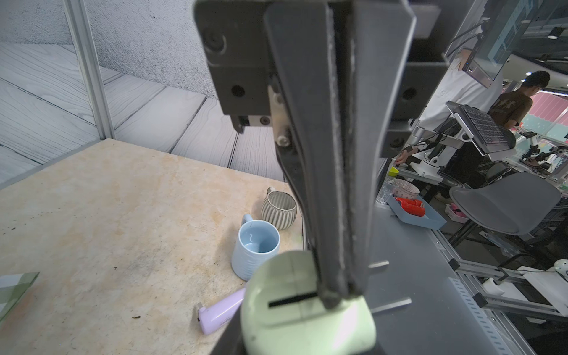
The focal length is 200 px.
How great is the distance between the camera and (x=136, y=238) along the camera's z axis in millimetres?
429

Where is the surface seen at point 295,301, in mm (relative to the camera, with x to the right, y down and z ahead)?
(1, 32, 60)

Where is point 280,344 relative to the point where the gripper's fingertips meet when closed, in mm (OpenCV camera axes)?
(-3, -11, -41)

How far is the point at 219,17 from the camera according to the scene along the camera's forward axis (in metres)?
0.064

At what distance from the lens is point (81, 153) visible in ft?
1.930

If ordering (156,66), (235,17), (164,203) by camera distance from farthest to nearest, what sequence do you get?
(156,66), (164,203), (235,17)

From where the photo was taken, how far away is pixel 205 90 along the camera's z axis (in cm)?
66.6

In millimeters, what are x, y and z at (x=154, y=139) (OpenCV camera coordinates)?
(-498, -167, 722)

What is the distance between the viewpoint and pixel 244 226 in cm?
43.4

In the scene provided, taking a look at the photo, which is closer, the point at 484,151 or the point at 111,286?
the point at 111,286

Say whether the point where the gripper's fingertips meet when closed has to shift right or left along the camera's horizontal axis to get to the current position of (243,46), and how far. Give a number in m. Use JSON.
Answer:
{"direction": "left", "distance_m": 0.017}

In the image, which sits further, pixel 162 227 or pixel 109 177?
pixel 109 177

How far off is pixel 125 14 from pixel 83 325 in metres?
0.715

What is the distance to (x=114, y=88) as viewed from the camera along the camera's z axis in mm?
639

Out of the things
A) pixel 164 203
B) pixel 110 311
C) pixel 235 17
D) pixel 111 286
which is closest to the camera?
pixel 235 17

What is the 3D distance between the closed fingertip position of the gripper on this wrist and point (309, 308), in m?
0.043

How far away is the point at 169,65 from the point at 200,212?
457 mm

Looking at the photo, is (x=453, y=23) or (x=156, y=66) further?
(x=156, y=66)

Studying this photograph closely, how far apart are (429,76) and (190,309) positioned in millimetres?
436

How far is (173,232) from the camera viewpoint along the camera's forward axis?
1.521 feet

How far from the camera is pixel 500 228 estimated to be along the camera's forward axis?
1.077m

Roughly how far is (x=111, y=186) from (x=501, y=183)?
6.233 feet

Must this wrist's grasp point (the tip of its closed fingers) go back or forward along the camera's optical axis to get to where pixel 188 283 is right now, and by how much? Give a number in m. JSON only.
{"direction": "forward", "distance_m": 0.291}

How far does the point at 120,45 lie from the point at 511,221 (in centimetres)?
192.5

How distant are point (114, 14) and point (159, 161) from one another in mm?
389

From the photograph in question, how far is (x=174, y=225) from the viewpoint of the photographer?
18.88 inches

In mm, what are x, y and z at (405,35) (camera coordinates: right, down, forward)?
(33, -41, 57)
